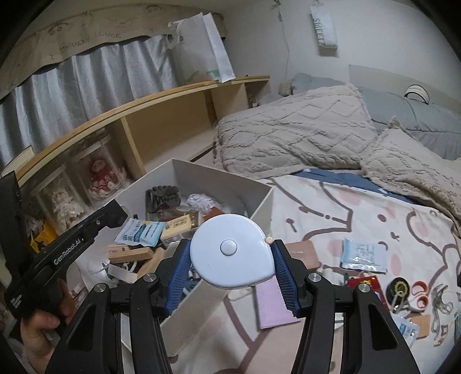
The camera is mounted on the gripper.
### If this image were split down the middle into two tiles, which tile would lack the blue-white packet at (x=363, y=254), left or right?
left

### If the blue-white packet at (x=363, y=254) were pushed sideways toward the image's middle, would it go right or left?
left

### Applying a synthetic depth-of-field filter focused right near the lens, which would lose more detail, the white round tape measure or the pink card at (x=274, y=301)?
the pink card

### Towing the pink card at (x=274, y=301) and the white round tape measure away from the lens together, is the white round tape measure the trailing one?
yes

